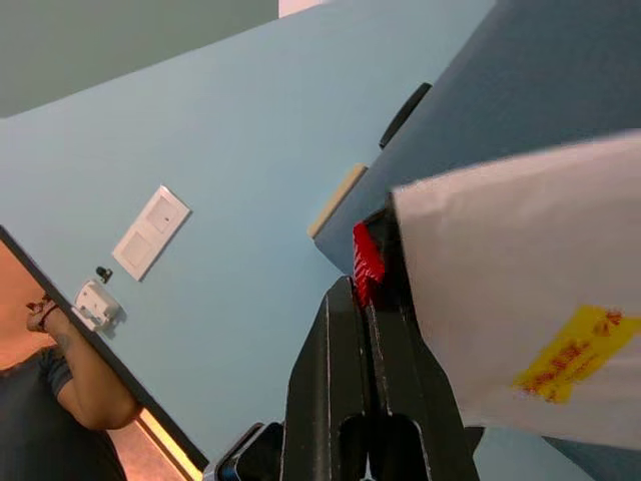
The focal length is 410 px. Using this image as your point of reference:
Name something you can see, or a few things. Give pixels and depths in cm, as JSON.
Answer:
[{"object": "white wall plate", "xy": [151, 233], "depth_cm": 77.8}]

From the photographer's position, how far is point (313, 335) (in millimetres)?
83

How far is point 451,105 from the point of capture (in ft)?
1.88

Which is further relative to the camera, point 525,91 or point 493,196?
point 525,91

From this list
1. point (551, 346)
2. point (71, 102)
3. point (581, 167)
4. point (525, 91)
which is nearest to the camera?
point (581, 167)

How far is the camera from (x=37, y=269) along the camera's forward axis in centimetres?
82.5

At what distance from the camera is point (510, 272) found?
0.312 feet

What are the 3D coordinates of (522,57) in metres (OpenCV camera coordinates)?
(0.278, -0.243, 0.554)

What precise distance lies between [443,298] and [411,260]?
1.2 centimetres

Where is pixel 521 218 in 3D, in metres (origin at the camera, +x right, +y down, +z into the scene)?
(0.044, -0.003, 0.088)

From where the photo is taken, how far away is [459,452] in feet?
0.21

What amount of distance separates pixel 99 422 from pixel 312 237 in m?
0.51

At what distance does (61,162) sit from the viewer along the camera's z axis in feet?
2.77

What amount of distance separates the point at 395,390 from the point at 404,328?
0.57 inches

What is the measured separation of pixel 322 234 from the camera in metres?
0.61

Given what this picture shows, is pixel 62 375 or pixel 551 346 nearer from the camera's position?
pixel 551 346

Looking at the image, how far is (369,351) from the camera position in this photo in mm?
76

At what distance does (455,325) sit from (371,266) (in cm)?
2.7
